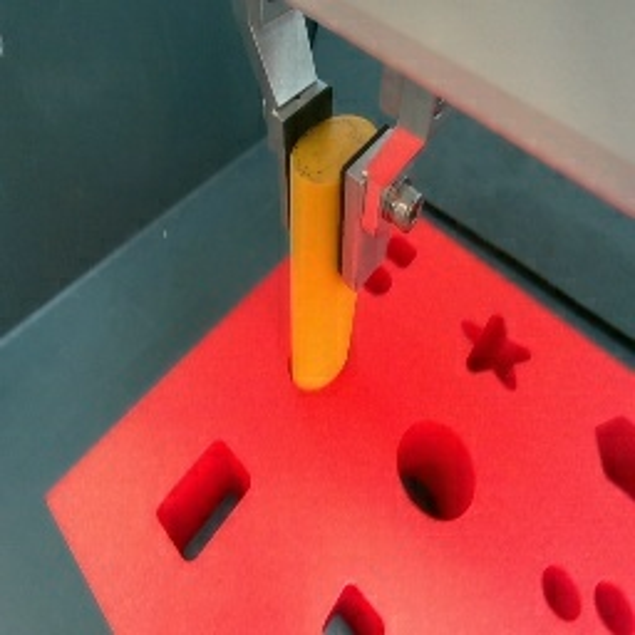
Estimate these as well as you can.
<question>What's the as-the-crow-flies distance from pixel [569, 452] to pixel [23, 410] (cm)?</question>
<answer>Somewhere around 29.7 cm.</answer>
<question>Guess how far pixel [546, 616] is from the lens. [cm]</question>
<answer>Estimated at 14.6 cm.</answer>
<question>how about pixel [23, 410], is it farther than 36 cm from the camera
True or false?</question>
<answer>False</answer>
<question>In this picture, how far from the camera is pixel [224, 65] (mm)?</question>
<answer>321 mm or so.</answer>
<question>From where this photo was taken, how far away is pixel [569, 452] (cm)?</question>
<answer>About 17.9 cm.</answer>
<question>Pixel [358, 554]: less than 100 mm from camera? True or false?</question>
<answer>False</answer>
